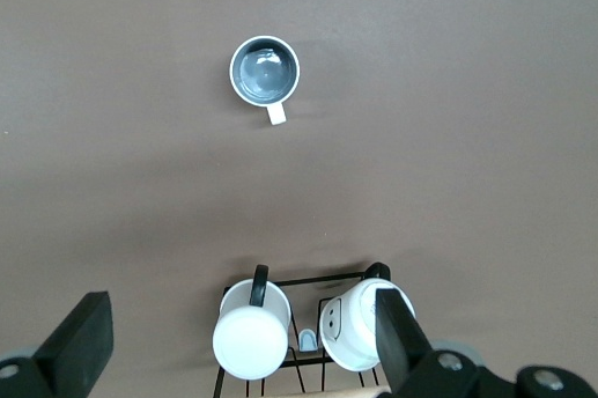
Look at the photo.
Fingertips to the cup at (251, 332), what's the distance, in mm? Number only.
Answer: 367
